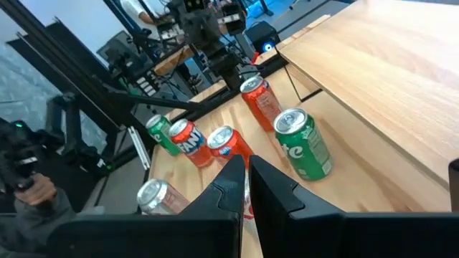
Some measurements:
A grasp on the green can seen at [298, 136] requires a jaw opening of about 52 mm.
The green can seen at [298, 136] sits 295 mm from the camera.
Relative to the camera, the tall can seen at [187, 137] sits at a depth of 460 mm.
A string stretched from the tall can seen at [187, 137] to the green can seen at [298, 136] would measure 236 mm.
